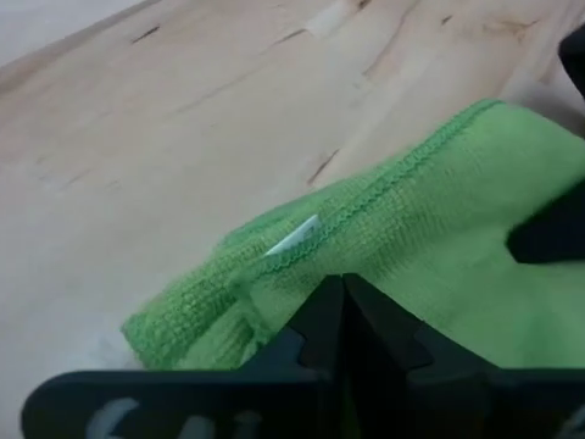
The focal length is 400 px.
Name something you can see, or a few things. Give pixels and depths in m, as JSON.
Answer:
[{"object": "white label", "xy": [297, 238], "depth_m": 0.111}, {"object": "cloth", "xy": [433, 232], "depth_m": 0.123}]

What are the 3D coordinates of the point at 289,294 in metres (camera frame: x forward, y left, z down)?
(0.106, 0.001, 0.020)

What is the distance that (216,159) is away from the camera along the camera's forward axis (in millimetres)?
127

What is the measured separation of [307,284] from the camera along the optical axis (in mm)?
108

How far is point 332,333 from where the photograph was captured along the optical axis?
2.76 inches

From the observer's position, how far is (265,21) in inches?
6.38

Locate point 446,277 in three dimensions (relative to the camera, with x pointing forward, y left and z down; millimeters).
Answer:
(123, -49, 18)

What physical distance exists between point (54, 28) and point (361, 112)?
0.110 meters

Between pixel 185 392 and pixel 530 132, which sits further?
pixel 530 132

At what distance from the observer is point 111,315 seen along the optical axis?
3.88 inches

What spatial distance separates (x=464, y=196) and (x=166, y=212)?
3.62 inches

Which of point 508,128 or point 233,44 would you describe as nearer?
point 508,128

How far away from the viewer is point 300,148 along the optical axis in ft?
0.452

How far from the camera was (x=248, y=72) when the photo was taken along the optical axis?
5.78 inches

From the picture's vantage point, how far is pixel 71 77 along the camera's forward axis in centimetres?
12.5

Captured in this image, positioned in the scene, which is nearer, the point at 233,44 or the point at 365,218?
the point at 365,218

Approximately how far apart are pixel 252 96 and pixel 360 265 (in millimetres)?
72

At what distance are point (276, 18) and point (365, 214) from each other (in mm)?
99
